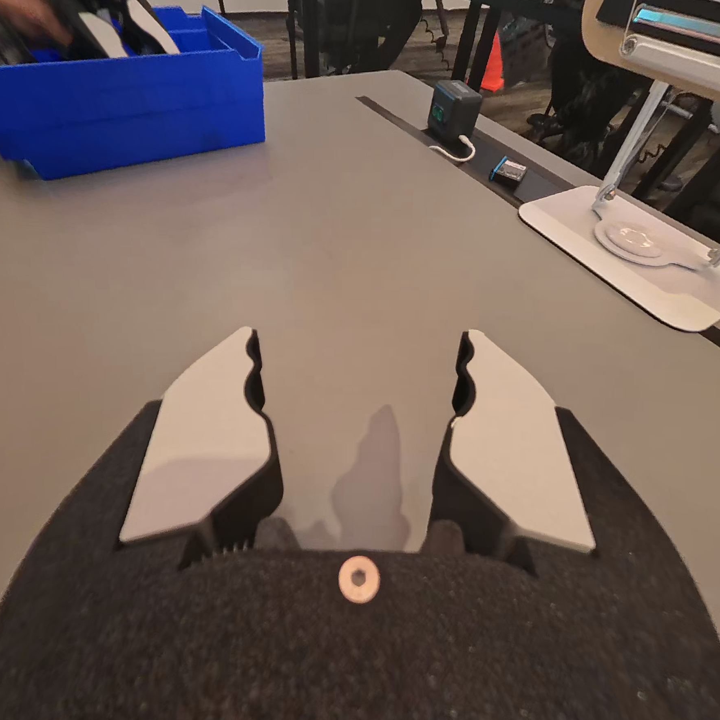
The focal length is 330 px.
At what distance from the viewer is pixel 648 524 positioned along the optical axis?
0.06 m

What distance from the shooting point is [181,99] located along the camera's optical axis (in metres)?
0.37

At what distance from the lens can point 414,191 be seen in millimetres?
413

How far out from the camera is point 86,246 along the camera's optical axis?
12.30 inches

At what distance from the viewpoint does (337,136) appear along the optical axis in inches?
19.14

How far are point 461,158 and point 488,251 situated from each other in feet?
0.69

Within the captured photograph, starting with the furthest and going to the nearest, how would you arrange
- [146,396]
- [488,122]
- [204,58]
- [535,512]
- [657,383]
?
[488,122]
[204,58]
[657,383]
[146,396]
[535,512]

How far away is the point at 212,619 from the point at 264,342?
232 mm

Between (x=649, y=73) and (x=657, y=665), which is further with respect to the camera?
(x=649, y=73)

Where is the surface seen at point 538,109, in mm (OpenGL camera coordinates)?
(1543, 2166, -2773)

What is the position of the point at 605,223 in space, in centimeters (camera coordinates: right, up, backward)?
(29.2, 16.3, -38.6)

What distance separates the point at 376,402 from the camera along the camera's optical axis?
0.792ft

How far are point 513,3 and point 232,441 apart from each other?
7.302ft

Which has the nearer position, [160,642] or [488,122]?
[160,642]

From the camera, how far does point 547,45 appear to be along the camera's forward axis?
2.08m

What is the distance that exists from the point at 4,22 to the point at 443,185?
19.62 inches

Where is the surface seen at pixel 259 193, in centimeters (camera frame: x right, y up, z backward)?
(-11.9, 19.8, -38.5)

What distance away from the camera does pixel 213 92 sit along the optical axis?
0.38m

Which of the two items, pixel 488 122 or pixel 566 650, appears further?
pixel 488 122

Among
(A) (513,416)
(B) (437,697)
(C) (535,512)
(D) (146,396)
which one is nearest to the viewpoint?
(B) (437,697)

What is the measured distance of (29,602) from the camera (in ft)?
0.17

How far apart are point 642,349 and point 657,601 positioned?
314 mm

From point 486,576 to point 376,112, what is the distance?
0.67 meters
